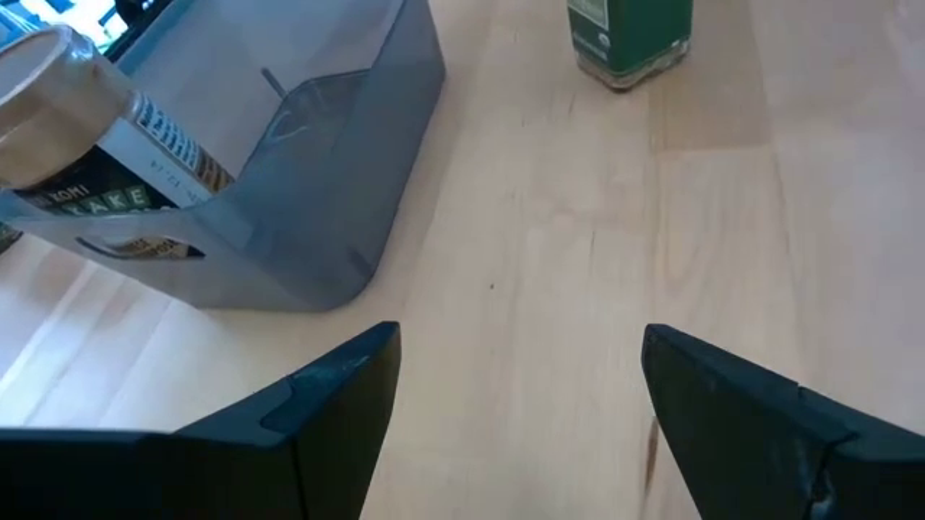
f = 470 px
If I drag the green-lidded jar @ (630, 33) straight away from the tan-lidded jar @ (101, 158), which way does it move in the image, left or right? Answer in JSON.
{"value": "right"}
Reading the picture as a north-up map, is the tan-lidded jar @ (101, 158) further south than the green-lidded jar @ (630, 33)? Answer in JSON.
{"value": "yes"}
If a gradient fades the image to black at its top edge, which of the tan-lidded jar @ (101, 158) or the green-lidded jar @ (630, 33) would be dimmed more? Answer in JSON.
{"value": "the green-lidded jar"}
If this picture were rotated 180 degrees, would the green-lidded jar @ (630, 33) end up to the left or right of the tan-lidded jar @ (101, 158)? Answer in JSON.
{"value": "left"}
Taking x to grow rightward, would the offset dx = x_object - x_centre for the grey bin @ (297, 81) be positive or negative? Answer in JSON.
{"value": "negative"}
